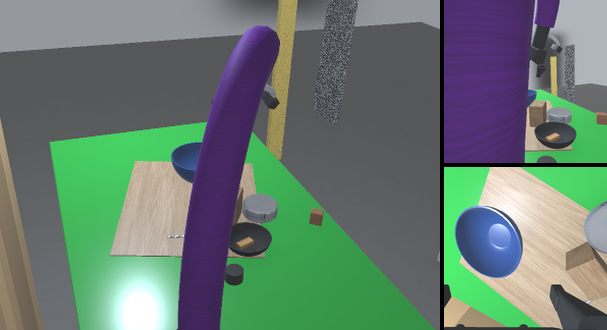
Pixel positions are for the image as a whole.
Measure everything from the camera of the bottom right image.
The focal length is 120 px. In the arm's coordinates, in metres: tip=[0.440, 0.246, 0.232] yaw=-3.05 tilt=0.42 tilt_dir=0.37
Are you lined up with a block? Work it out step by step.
Block: pixel (591, 272)
Where the gripper would land: (537, 234)
Error right in the image ≈ 0.098 m
Error up in the image ≈ -0.024 m
Image right, in the arm's axes = (cos(yaw), sin(yaw)) = (cos(-3.05), sin(-3.05)) = (-0.996, -0.091)
Image up, in the arm's axes = (-sin(yaw), cos(yaw)) = (0.091, -0.996)
Move = error right × image right + error up × image up = 0.098 × (-0.996, -0.091) + (-0.024) × (0.091, -0.996) = (-0.100, 0.015) m
Goal = tip + move = (0.440, 0.246) + (-0.100, 0.015) = (0.340, 0.261) m
Length of the move = √((-0.100)² + 0.015²) = 0.101 m
Lined up (within 0.02 m)? 0.101 ≥ 0.02, so no
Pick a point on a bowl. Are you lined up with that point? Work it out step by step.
Bowl: pixel (489, 241)
Where the gripper would land: (537, 234)
Error right in the image ≈ -0.124 m
Error up in the image ≈ -0.034 m
Image right, in the arm's axes = (cos(yaw), sin(yaw)) = (cos(-3.05), sin(-3.05)) = (-0.996, -0.091)
Image up, in the arm's axes = (-sin(yaw), cos(yaw)) = (0.091, -0.996)
Move = error right × image right + error up × image up = -0.124 × (-0.996, -0.091) + (-0.034) × (0.091, -0.996) = (0.120, 0.045) m
Goal = tip + move = (0.440, 0.246) + (0.120, 0.045) = (0.560, 0.291) m
Length of the move = √(0.120² + 0.045²) = 0.128 m
Lined up (within 0.02 m)? 0.128 ≥ 0.02, so no
